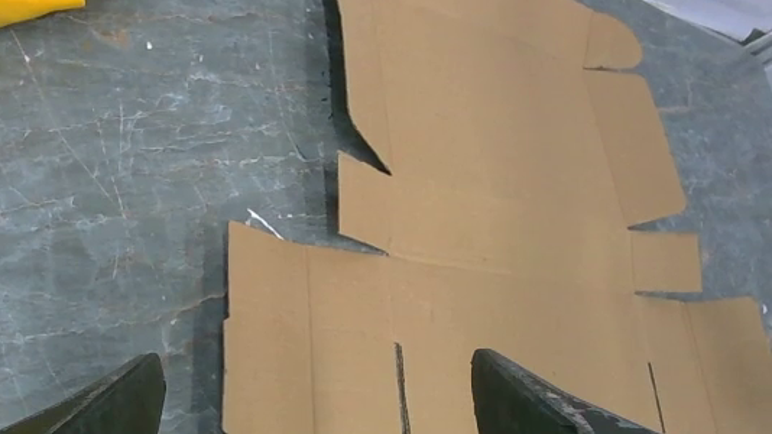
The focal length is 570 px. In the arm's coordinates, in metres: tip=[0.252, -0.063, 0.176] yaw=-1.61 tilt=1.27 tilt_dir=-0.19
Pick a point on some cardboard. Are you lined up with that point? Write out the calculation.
Cardboard: at (522, 151)
Where the gripper would land if lowered vertically: (174, 432)
Error right in the picture ≈ 0.274 m
Error up in the picture ≈ 0.242 m
Picture right, in the arm's axes = (cos(yaw), sin(yaw)) = (cos(-1.61), sin(-1.61)) = (-0.039, -0.999)
Picture up, in the arm's axes = (-sin(yaw), cos(yaw)) = (0.999, -0.039)
Move = error right × picture right + error up × picture up = 0.274 × (-0.039, -0.999) + 0.242 × (0.999, -0.039) = (0.231, -0.283) m
Target = tip + move = (0.252, -0.063) + (0.231, -0.283) = (0.483, -0.346) m
Distance to move = √(0.231² + (-0.283)²) = 0.365 m
Lined up (within 0.02 m)? 0.365 ≥ 0.02, so no
